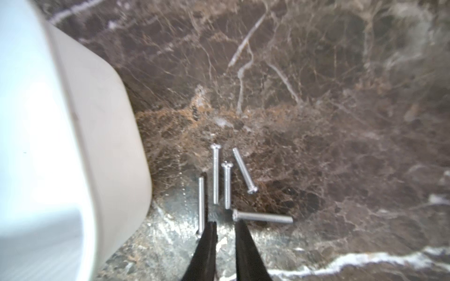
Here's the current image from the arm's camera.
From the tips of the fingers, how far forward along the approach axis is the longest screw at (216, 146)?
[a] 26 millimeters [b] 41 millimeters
[b] 41 millimeters
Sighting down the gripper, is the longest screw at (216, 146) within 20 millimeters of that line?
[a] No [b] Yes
[a] No
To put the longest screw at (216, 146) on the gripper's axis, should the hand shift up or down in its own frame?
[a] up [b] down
[a] up
